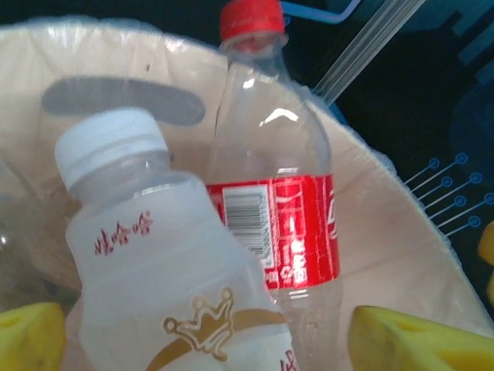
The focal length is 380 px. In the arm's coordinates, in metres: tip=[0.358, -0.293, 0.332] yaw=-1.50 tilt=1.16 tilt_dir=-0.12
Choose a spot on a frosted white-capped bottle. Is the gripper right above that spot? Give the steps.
Frosted white-capped bottle: pixel (182, 294)
Going straight down, the gripper lands at: (183, 340)
Offset right in the image ≈ -0.002 m
Offset up in the image ≈ 0.011 m
Image right, in the arm's axes = (cos(yaw), sin(yaw)) = (cos(-1.50), sin(-1.50)) = (0.071, -0.997)
Image up, in the arm's axes = (-sin(yaw), cos(yaw)) = (0.997, 0.071)
Move = offset right * image right + offset up * image up = -0.002 * (0.071, -0.997) + 0.011 * (0.997, 0.071) = (0.011, 0.003) m
Target = tip + move = (0.358, -0.293) + (0.011, 0.003) = (0.369, -0.290) m
Distance to move = sqrt(0.011^2 + 0.003^2) = 0.011 m
Lined up (within 0.02 m)? 0.011 < 0.02, so yes
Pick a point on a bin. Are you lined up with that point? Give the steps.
Bin: pixel (394, 236)
Going straight down, the gripper lands at: (183, 340)
Offset right in the image ≈ 0.126 m
Offset up in the image ≈ 0.073 m
Image right, in the arm's axes = (cos(yaw), sin(yaw)) = (cos(-1.50), sin(-1.50)) = (0.071, -0.997)
Image up, in the arm's axes = (-sin(yaw), cos(yaw)) = (0.997, 0.071)
Move = offset right * image right + offset up * image up = 0.126 * (0.071, -0.997) + 0.073 * (0.997, 0.071) = (0.082, -0.120) m
Target = tip + move = (0.358, -0.293) + (0.082, -0.120) = (0.440, -0.413) m
Distance to move = sqrt(0.082^2 + (-0.120)^2) = 0.145 m
Lined up (within 0.02 m)? 0.145 >= 0.02, so no
